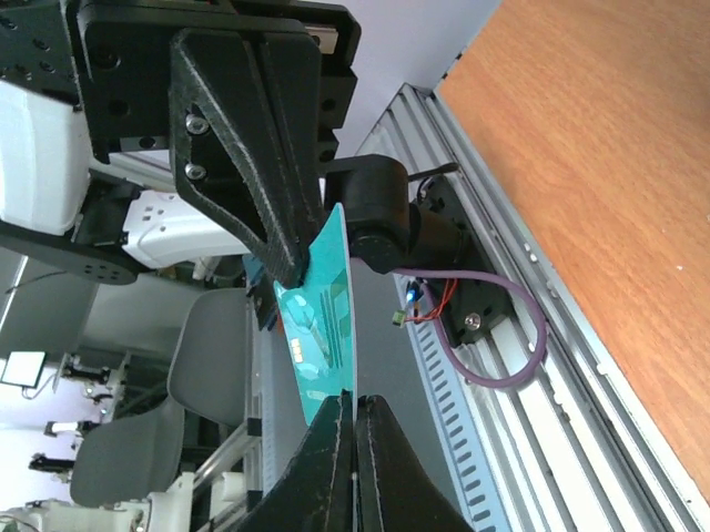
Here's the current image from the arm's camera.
Quick sanity check: the point at (514, 351) more than 200 mm out from the camera?
yep

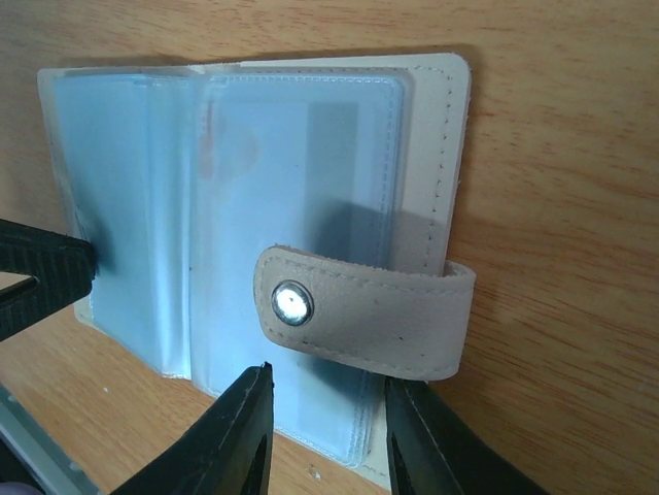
Quick sanity check: the point at (531, 206) more than 60 mm out from the camera?
yep

